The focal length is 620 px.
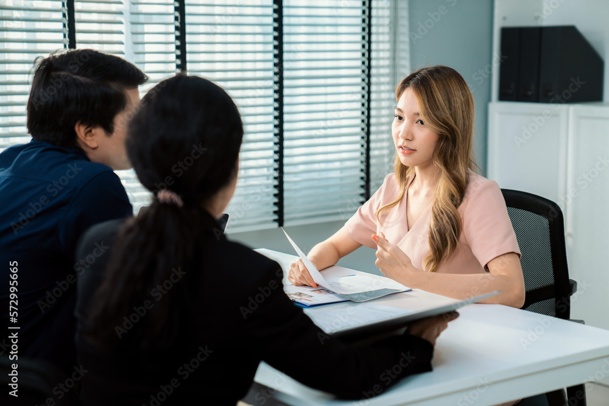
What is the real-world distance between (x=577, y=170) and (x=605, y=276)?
0.55 metres

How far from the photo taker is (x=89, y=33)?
2754 millimetres

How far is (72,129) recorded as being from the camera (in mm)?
1365

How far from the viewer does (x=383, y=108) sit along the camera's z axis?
3.66 meters

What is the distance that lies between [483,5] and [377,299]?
9.75 ft

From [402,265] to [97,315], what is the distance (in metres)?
0.91

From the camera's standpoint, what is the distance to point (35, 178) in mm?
1257

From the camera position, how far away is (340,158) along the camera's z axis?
3.57 meters

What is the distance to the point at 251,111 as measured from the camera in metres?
3.25

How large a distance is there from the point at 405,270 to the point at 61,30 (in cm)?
192

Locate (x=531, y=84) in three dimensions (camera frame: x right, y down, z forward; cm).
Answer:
(124, -65, 339)

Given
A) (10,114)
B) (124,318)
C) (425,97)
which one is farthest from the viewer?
(10,114)

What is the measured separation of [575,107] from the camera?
123 inches

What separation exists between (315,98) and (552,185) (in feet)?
4.47

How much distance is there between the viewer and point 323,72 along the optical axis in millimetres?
3486

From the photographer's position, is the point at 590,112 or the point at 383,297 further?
the point at 590,112

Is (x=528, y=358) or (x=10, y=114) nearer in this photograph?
(x=528, y=358)

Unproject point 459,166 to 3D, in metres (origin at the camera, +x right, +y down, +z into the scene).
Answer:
(0.46, -0.11, 1.83)

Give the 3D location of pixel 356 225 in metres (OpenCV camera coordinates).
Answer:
(0.17, 0.08, 2.08)

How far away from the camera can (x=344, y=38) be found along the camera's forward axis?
11.5ft

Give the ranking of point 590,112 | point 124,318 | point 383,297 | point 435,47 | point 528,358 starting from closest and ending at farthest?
point 124,318 < point 528,358 < point 383,297 < point 590,112 < point 435,47

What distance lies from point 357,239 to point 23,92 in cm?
158
